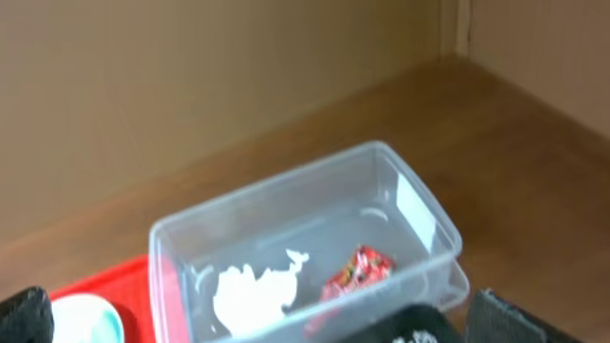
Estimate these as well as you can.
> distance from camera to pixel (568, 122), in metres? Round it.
approx. 0.64 m
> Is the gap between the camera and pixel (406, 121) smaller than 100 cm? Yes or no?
yes
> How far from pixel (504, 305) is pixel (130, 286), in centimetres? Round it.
approx. 58 cm
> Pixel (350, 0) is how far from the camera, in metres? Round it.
approx. 0.68 m
